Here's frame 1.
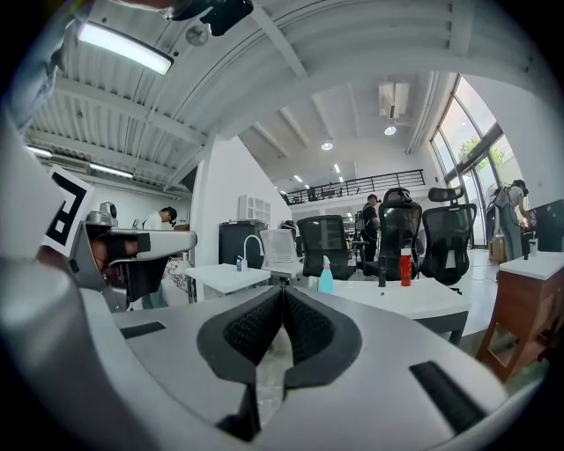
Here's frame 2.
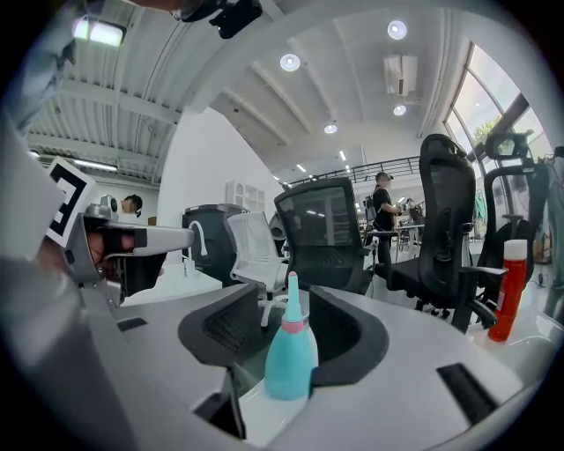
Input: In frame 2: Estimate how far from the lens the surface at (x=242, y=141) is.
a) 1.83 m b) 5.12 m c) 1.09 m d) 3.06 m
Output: d
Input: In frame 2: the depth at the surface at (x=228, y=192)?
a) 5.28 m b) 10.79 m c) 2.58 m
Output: c
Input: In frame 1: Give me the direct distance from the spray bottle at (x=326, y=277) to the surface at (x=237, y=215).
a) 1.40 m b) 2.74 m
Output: b
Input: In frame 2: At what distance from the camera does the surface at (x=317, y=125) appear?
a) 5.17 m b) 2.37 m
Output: a
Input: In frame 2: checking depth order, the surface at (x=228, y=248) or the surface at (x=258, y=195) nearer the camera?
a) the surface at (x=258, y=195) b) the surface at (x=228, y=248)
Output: b
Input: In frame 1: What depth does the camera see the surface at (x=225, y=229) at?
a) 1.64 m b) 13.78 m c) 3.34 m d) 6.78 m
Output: a
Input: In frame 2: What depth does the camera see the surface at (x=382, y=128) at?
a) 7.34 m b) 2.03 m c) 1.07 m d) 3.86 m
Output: d
